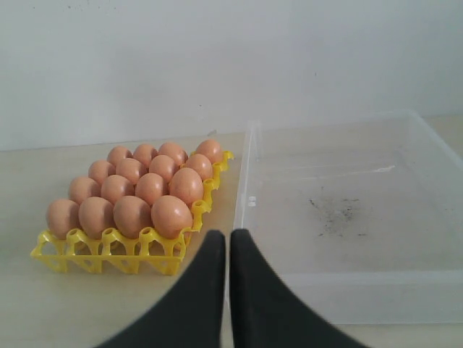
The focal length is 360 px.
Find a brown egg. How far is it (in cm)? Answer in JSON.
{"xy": [171, 215], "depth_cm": 39.8}
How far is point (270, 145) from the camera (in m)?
0.607
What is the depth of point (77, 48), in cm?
68.5
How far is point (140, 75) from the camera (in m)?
0.689
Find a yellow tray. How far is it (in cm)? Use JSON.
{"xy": [87, 253], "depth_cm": 43.1}
